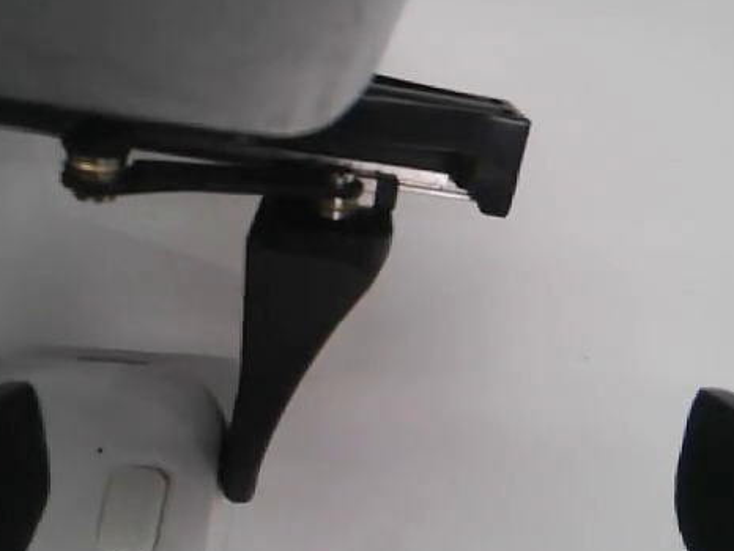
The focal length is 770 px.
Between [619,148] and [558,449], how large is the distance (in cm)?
9.7

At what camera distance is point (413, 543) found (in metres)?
0.187

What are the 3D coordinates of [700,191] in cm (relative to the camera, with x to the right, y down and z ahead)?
(9.9, -2.5, 23.4)

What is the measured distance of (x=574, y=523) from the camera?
0.190 m

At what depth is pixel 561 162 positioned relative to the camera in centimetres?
23.7

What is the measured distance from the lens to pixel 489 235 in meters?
0.225

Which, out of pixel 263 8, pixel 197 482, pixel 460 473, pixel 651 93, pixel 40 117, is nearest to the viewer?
pixel 263 8

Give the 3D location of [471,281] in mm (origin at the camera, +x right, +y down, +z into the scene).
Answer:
(29, 2, 218)

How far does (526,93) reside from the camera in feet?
0.814

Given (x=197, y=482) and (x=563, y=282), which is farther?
(x=563, y=282)

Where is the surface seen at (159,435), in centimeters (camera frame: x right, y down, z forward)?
(-4.5, 3.4, 16.7)

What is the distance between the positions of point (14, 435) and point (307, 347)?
52 millimetres

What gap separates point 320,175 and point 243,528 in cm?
9.6

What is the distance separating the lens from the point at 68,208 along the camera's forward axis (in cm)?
22.3

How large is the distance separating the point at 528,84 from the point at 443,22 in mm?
36

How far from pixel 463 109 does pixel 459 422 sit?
9.3 centimetres

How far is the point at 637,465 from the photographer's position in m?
0.197

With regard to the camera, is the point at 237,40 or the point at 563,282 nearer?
the point at 237,40

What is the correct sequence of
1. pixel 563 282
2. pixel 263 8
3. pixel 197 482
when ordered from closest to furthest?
pixel 263 8
pixel 197 482
pixel 563 282

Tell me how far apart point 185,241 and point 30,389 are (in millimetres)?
106

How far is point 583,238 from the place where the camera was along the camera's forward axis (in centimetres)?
22.6

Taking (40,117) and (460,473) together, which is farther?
(460,473)

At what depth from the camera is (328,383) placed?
0.666 ft
